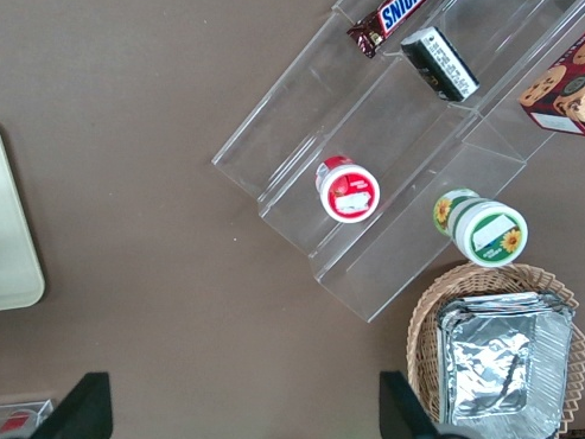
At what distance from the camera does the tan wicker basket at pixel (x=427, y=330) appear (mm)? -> 651 mm
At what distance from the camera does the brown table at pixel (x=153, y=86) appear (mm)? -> 563 mm
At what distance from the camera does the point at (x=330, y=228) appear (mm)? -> 609 mm
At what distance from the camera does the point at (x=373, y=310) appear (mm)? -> 541 mm
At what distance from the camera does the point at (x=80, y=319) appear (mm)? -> 650 mm
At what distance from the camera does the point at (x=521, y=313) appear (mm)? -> 605 mm
